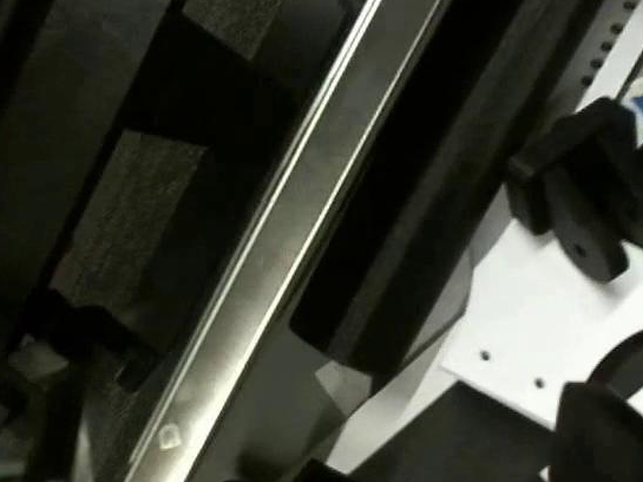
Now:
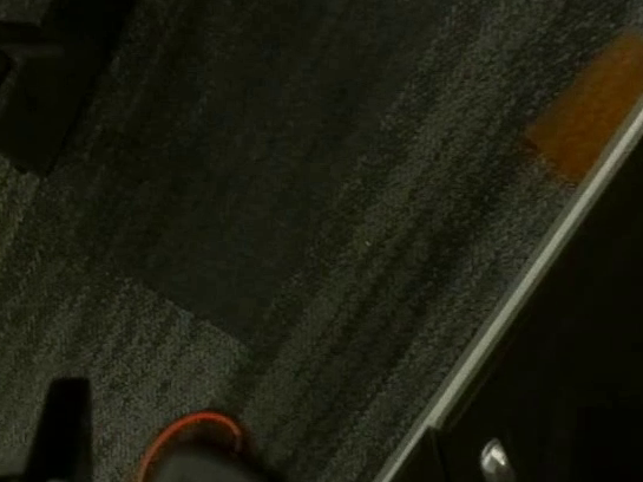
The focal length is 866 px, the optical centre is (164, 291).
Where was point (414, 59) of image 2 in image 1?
hidden
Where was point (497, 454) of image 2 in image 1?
out of view
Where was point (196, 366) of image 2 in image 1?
out of view
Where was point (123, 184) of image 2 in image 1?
hidden
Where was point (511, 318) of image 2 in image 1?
out of view
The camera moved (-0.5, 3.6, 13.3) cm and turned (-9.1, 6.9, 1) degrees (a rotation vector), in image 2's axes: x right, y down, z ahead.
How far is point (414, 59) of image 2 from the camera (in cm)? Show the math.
Match in image 1: hidden, so can't triangulate
Depth by eye ≈ 84.9 cm
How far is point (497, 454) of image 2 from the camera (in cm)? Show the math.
Match in image 1: out of view, so can't triangulate
Depth by eye ≈ 60.9 cm
